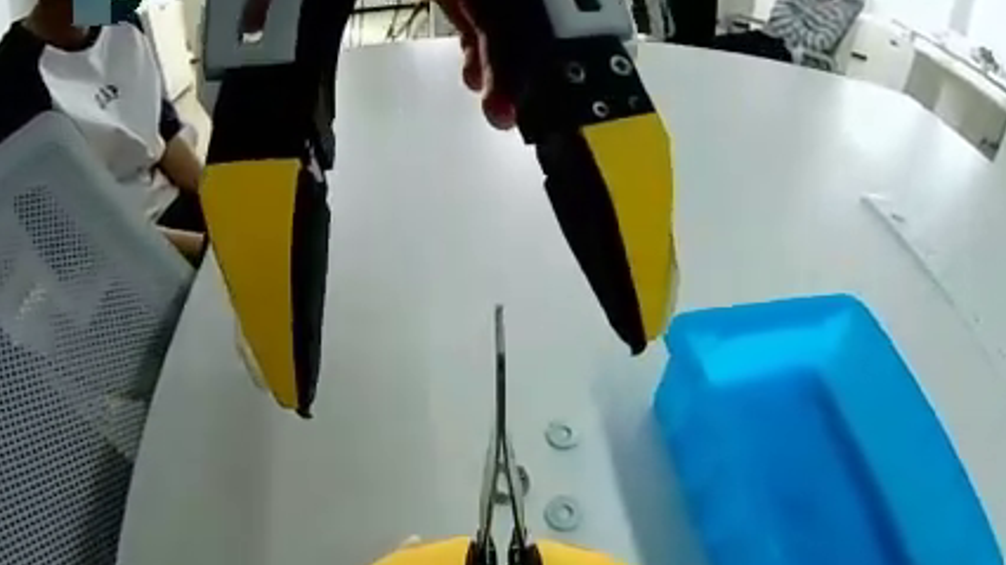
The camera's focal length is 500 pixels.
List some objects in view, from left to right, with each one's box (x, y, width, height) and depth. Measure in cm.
- metal washer: [543, 494, 38, 38], 19.4 cm
- white cabinet: [841, 14, 73, 78], 221.9 cm

